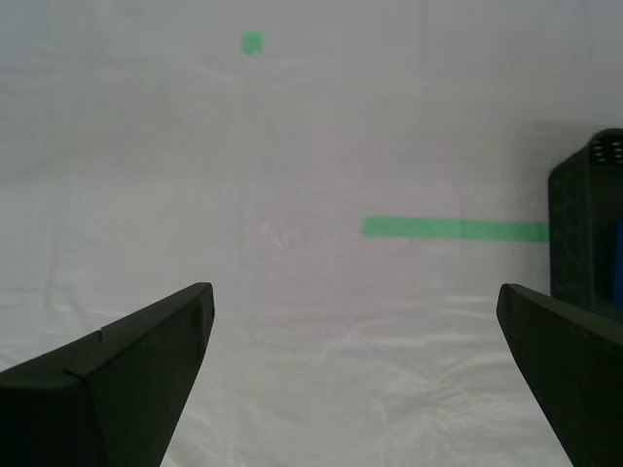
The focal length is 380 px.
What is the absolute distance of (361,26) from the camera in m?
0.388

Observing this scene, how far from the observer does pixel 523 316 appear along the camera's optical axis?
94 millimetres

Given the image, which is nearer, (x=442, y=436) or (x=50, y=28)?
(x=442, y=436)

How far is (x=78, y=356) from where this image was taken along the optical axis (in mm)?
63

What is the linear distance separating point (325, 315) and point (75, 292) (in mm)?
225

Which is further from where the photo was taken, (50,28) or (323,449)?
(50,28)

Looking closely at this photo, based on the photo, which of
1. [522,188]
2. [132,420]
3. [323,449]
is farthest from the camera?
[522,188]

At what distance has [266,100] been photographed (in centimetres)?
37.3

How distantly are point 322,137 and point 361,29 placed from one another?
12.5 centimetres

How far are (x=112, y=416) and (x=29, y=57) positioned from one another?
18.10 inches

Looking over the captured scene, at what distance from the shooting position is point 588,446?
0.075 meters

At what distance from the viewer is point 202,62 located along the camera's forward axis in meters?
0.381

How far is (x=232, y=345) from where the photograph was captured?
330 millimetres

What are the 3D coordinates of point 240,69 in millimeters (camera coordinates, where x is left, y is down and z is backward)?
(78, -167, -379)

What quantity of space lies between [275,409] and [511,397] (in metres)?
0.203

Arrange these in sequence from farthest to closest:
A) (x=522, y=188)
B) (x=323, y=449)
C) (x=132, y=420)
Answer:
1. (x=522, y=188)
2. (x=323, y=449)
3. (x=132, y=420)

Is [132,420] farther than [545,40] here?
No

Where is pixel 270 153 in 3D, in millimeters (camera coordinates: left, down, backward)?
(47, -80, -364)

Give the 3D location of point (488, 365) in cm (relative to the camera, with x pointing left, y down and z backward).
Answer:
(-14.7, 11.2, -33.1)

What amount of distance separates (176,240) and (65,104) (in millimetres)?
182

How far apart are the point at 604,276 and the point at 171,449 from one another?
1.351 ft

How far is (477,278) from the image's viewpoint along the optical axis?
1.137ft

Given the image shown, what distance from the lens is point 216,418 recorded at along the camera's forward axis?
319 millimetres
